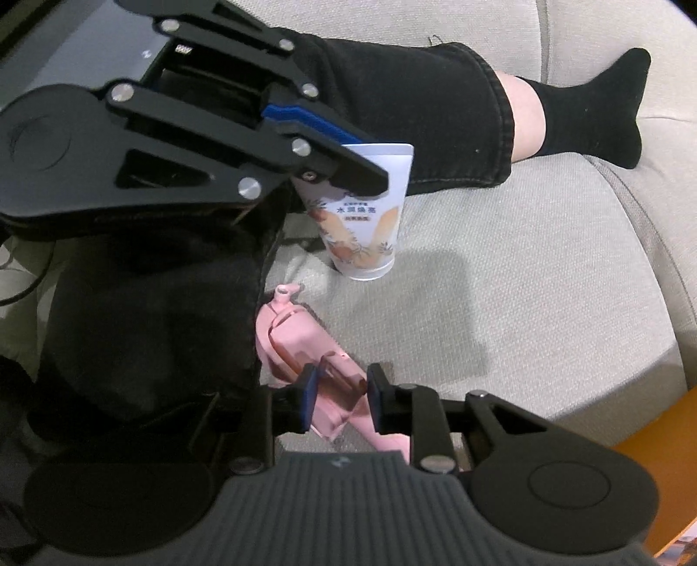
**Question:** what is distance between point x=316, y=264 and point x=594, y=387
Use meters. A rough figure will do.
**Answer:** 0.22

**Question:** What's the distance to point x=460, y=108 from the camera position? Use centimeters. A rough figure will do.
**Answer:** 18

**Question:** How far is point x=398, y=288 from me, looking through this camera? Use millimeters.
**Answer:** 216

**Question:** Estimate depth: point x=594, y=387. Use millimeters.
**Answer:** 169

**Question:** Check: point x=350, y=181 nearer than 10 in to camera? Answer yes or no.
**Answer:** Yes.

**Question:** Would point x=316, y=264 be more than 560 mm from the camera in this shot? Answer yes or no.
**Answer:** No.

